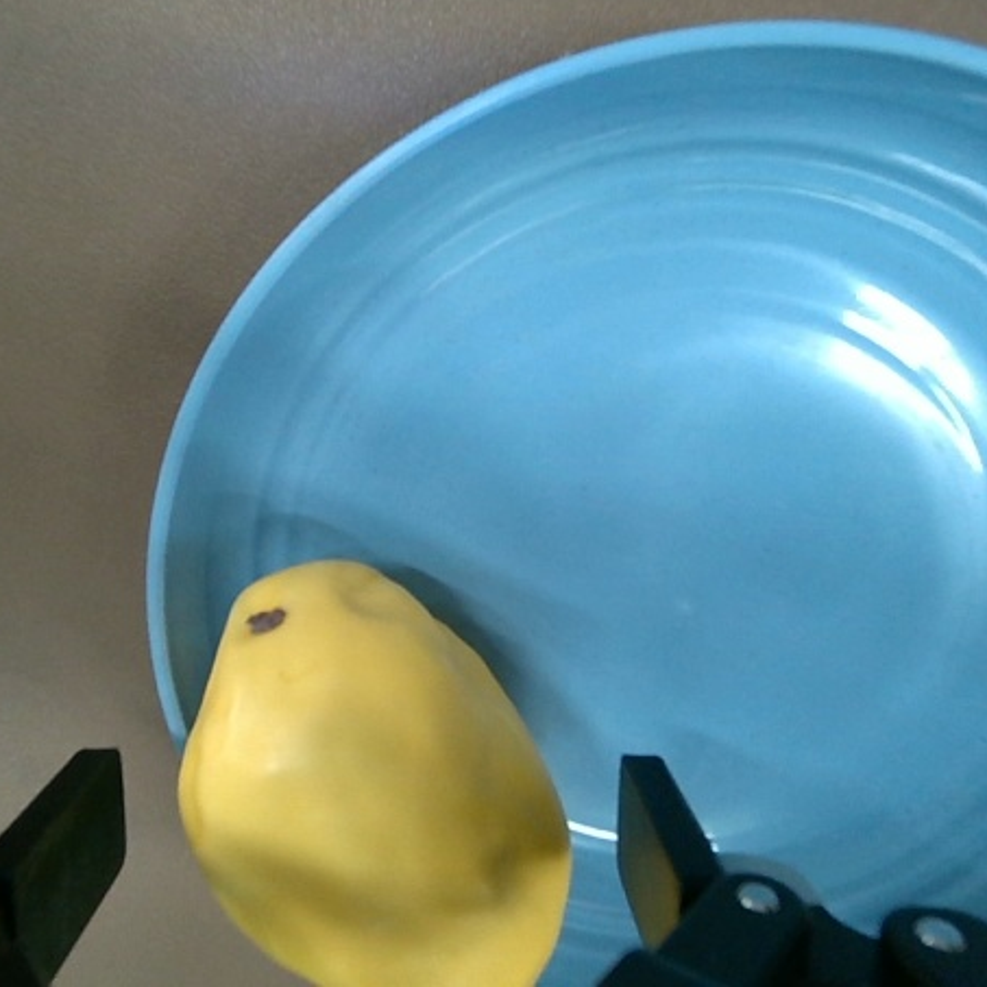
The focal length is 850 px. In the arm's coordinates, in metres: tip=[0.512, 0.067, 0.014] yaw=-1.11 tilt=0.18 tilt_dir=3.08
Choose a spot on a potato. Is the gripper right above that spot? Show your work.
Potato: pixel (375, 802)
Going straight down, the gripper lands at: (379, 774)
Offset right in the image ≈ 0.005 m
Offset up in the image ≈ 0.022 m (measured parallel to the ground, though from here the point appears below the landing spot)
Image right, in the arm's axes = (cos(yaw), sin(yaw)) = (cos(-1.11), sin(-1.11)) = (0.445, -0.896)
Image up, in the arm's axes = (-sin(yaw), cos(yaw)) = (0.896, 0.445)
Move = offset right × image right + offset up × image up = 0.005 × (0.445, -0.896) + 0.022 × (0.896, 0.445) = (0.022, 0.005) m
New position = tip + move = (0.512, 0.067) + (0.022, 0.005) = (0.534, 0.072) m
Distance to move = √(0.022² + 0.005²) = 0.023 m
Lined up (within 0.02 m)? 0.023 ≥ 0.02, so no
